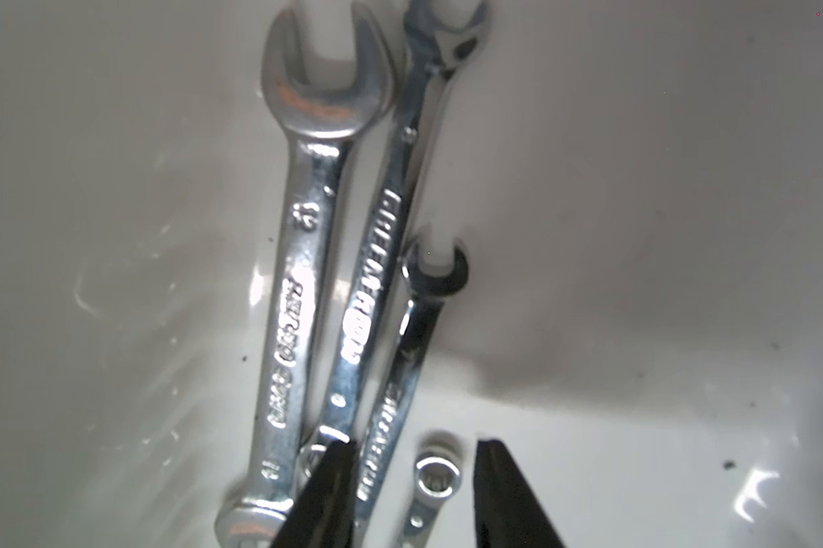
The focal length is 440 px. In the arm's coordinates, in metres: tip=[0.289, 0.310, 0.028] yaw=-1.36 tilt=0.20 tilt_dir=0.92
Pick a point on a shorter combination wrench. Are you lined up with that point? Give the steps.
Shorter combination wrench: at (417, 347)
Where the gripper would land: (416, 403)
Offset right in the image ≈ 0.000 m
Offset up in the image ≈ 0.016 m
Image right, in the arm's axes = (cos(yaw), sin(yaw)) = (cos(-1.36), sin(-1.36)) = (0.209, -0.978)
Image up, in the arm's axes = (-sin(yaw), cos(yaw)) = (0.978, 0.209)
Move = offset right × image right + offset up × image up = 0.000 × (0.209, -0.978) + 0.016 × (0.978, 0.209) = (0.016, 0.003) m
Goal = tip + move = (0.289, 0.310) + (0.016, 0.003) = (0.305, 0.313) m
Length of the move = √(0.016² + 0.003²) = 0.016 m
Lined up (within 0.02 m)? 0.016 < 0.02, so yes
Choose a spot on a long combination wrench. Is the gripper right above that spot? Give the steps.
Long combination wrench: at (391, 203)
Where the gripper would land: (416, 403)
Offset right in the image ≈ -0.006 m
Offset up in the image ≈ 0.050 m
Image right, in the arm's axes = (cos(yaw), sin(yaw)) = (cos(-1.36), sin(-1.36)) = (0.209, -0.978)
Image up, in the arm's axes = (-sin(yaw), cos(yaw)) = (0.978, 0.209)
Move = offset right × image right + offset up × image up = -0.006 × (0.209, -0.978) + 0.050 × (0.978, 0.209) = (0.048, 0.016) m
Goal = tip + move = (0.289, 0.310) + (0.048, 0.016) = (0.337, 0.326) m
Length of the move = √(0.048² + 0.016²) = 0.051 m
Lined up (within 0.02 m)? 0.051 ≥ 0.02, so no
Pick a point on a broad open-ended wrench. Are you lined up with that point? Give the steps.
Broad open-ended wrench: at (300, 258)
Where the gripper would land: (416, 403)
Offset right in the image ≈ -0.027 m
Offset up in the image ≈ 0.036 m
Image right, in the arm's axes = (cos(yaw), sin(yaw)) = (cos(-1.36), sin(-1.36)) = (0.209, -0.978)
Image up, in the arm's axes = (-sin(yaw), cos(yaw)) = (0.978, 0.209)
Move = offset right × image right + offset up × image up = -0.027 × (0.209, -0.978) + 0.036 × (0.978, 0.209) = (0.030, 0.034) m
Goal = tip + move = (0.289, 0.310) + (0.030, 0.034) = (0.319, 0.344) m
Length of the move = √(0.030² + 0.034²) = 0.045 m
Lined up (within 0.02 m)? 0.045 ≥ 0.02, so no
